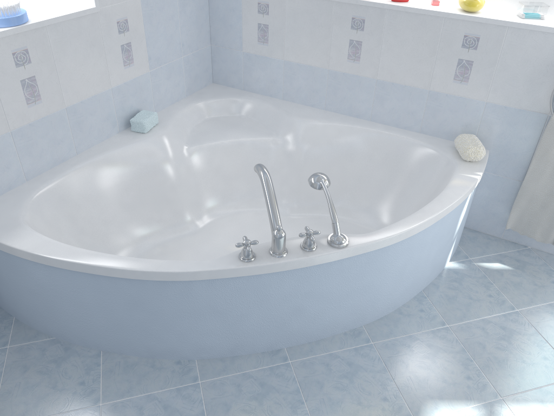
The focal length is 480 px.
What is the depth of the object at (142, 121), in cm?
229.1
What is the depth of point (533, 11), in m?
1.929
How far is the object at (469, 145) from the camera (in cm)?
214.4
